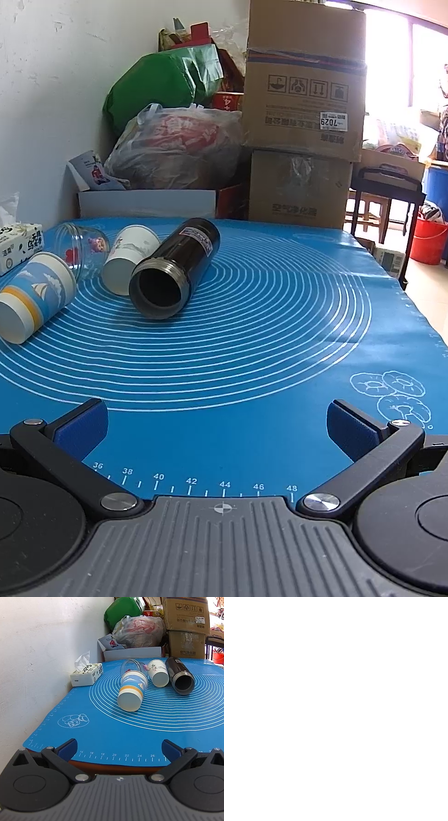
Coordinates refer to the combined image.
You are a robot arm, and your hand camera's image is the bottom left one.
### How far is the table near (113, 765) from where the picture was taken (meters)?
0.174 metres

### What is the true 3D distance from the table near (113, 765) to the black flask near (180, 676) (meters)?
0.249 metres

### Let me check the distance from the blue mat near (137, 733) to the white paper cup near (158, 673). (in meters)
0.197 metres

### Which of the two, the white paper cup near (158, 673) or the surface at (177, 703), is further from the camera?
The white paper cup near (158, 673)

